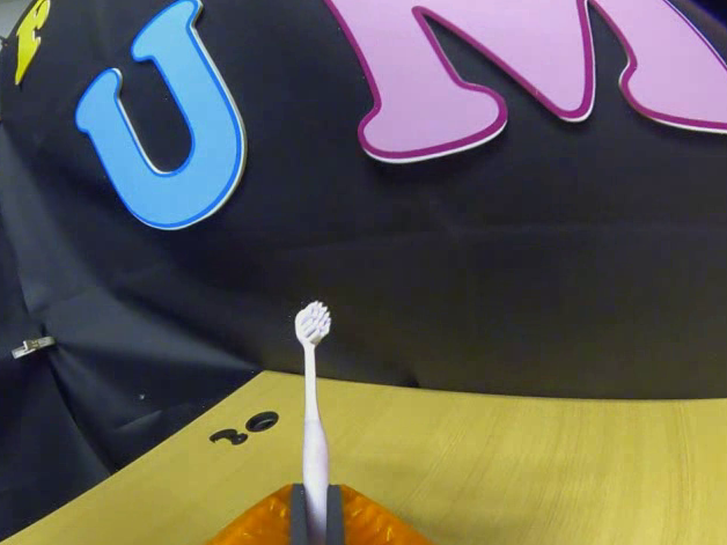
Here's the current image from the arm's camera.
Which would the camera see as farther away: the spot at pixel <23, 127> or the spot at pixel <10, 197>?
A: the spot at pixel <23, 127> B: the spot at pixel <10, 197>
B
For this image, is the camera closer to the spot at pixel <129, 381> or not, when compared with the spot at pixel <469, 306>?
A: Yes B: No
B
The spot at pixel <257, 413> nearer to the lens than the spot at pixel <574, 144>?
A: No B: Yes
A
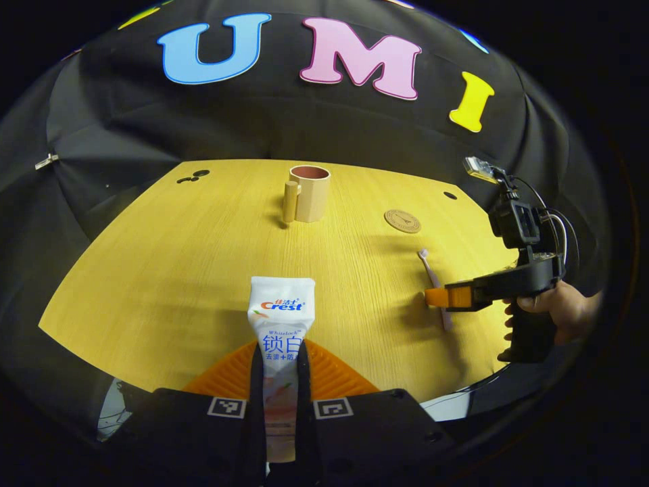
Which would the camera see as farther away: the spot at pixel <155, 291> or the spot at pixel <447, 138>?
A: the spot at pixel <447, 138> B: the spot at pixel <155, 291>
A
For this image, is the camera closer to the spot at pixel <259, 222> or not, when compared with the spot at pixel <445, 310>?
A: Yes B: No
B
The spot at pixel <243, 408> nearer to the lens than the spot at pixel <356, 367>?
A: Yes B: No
A
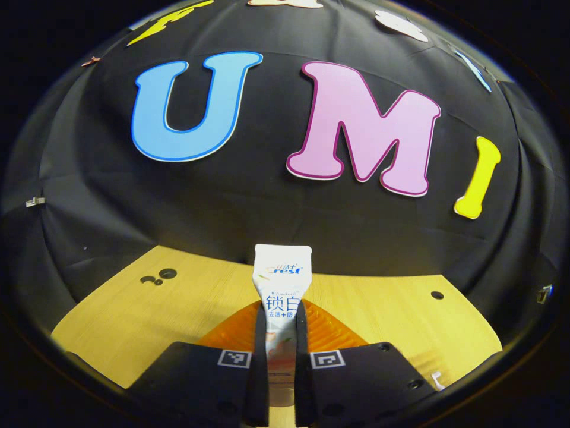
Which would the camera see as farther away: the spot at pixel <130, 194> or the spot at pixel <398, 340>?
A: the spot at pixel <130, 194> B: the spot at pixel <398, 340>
A
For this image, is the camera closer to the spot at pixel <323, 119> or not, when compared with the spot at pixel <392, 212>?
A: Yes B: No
A
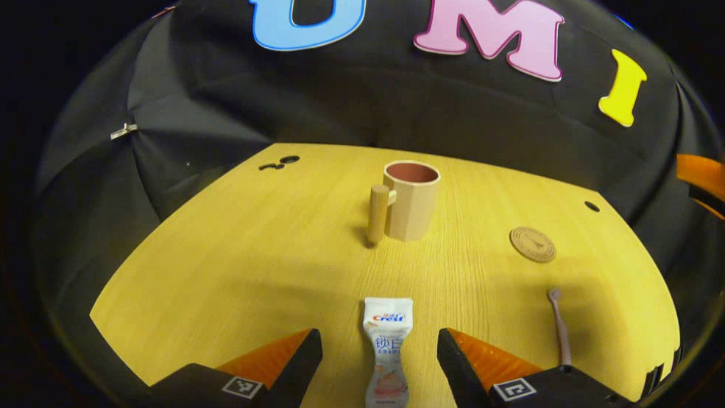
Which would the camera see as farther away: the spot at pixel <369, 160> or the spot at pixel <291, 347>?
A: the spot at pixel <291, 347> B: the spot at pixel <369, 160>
B
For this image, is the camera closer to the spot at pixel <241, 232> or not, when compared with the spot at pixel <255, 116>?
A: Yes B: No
A
